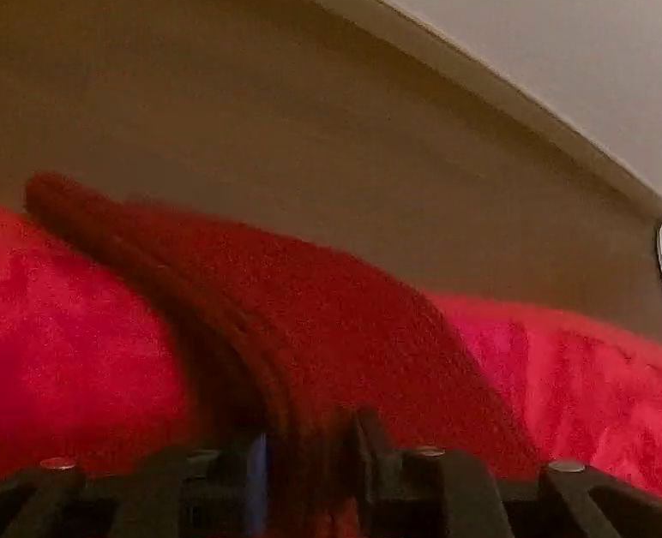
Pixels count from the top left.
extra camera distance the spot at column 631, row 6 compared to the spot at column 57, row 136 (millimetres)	382
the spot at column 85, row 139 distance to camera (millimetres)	710
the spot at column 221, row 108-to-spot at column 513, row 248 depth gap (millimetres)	360
